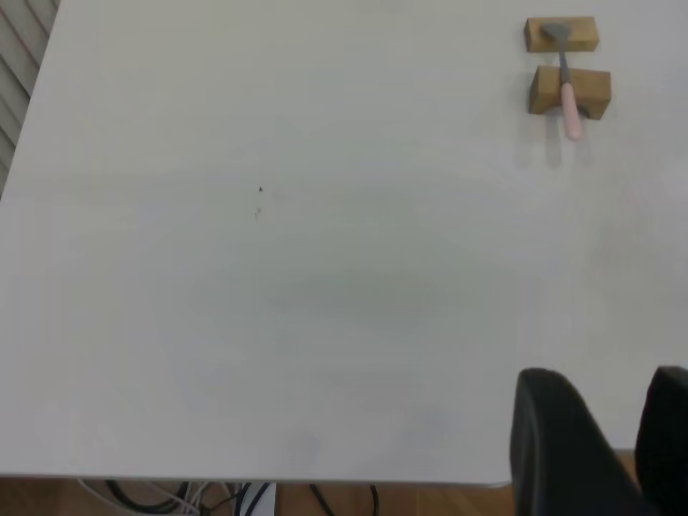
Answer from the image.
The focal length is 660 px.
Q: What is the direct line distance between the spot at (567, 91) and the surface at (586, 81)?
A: 2.5 centimetres
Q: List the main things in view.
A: White table, wooden blocks, small pink-handled tool, cables, dark gripper fingers
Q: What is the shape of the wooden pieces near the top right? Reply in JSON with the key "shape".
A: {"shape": "rectangular block"}
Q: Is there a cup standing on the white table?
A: No, there isn't.
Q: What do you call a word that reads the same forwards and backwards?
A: A palindrome
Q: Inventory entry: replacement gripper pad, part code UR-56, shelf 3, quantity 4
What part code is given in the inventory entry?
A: UR-56
